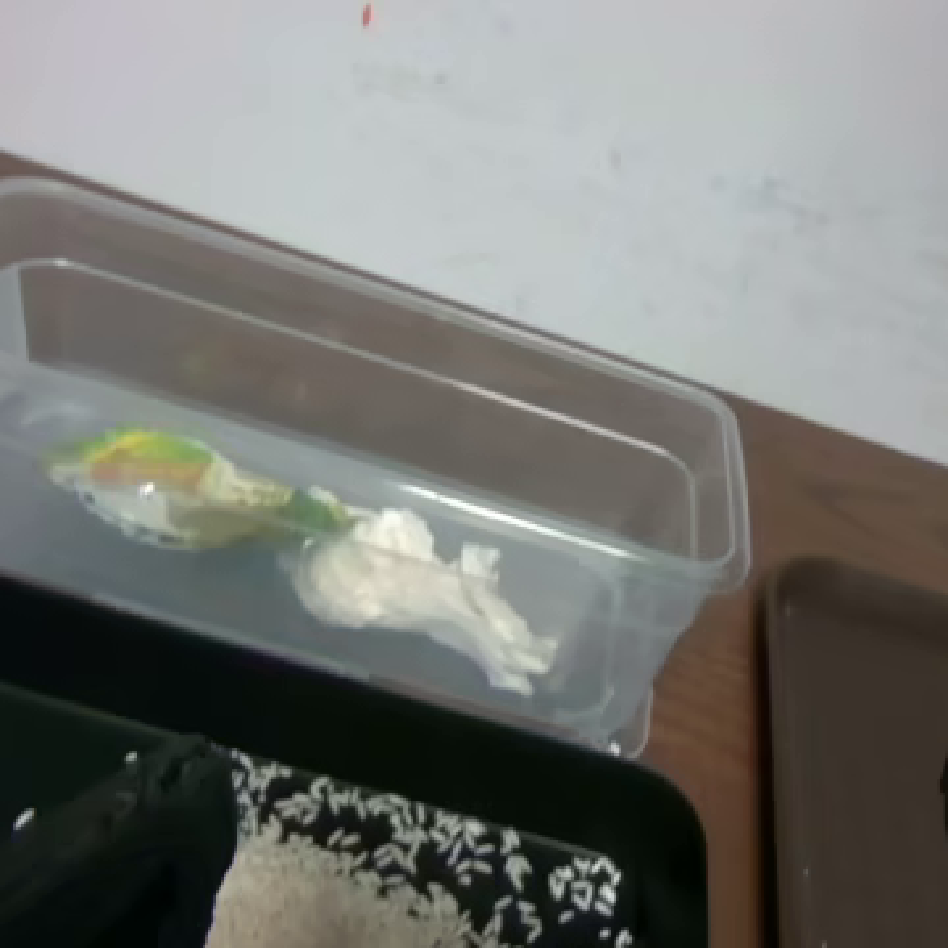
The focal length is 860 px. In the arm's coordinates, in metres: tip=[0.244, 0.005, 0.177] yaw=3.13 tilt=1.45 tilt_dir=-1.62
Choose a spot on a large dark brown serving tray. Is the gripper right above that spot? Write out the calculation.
Large dark brown serving tray: pixel (904, 670)
Spot straight below the gripper: below the image
Offset right in the image: about 0.224 m
Offset up in the image: about 0.242 m
Image right, in the arm's axes = (cos(yaw), sin(yaw)) = (cos(3.13), sin(3.13)) = (-1.000, 0.012)
Image up, in the arm's axes = (-sin(yaw), cos(yaw)) = (-0.012, -1.000)
Move = offset right * image right + offset up * image up = 0.224 * (-1.000, 0.012) + 0.242 * (-0.012, -1.000) = (-0.227, -0.239) m
Target = tip + move = (0.244, 0.005) + (-0.227, -0.239) = (0.017, -0.234) m
Length of the move = sqrt((-0.227)^2 + (-0.239)^2) = 0.330 m
Lined up (within 0.02 m)? 0.330 >= 0.02, so no
